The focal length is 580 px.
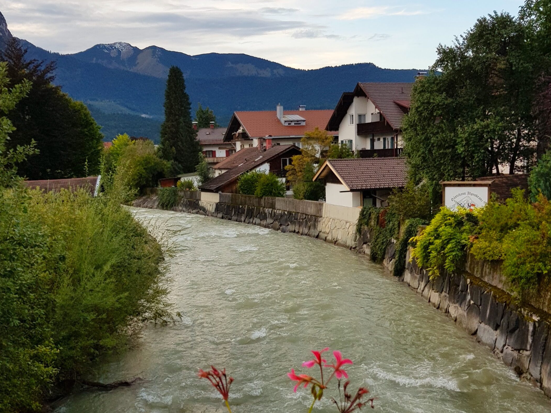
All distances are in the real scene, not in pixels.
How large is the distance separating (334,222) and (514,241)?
17323 mm

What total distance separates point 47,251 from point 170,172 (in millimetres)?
54000

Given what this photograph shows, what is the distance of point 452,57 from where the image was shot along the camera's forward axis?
23.3m

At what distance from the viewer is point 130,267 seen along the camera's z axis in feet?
39.7

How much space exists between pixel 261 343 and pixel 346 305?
3823mm

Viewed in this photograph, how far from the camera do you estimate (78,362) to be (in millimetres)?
10810

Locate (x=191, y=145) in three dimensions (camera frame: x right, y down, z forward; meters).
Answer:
(-9.53, -6.90, 65.71)

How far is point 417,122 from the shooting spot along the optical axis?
23.9 m

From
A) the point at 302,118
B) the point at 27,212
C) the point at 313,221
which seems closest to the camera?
the point at 27,212

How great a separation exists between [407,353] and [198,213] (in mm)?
35651

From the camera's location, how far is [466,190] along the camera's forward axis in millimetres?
16821

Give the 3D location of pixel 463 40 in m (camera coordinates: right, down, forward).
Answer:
(7.53, -6.67, 23.60)

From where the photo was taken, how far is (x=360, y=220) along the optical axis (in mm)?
25955

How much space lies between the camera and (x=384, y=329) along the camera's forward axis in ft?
47.2

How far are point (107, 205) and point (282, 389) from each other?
5167mm

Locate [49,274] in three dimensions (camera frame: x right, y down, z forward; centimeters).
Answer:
(-356, 108, 908)

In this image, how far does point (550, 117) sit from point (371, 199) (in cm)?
972

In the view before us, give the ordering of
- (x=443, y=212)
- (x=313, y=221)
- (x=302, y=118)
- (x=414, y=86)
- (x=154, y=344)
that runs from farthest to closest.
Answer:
(x=302, y=118) > (x=313, y=221) > (x=414, y=86) > (x=443, y=212) > (x=154, y=344)

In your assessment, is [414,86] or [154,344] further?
[414,86]

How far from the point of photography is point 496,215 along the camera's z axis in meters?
13.3

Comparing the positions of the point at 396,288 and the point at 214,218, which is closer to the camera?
the point at 396,288

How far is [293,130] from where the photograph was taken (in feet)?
217

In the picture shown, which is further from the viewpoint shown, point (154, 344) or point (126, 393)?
point (154, 344)
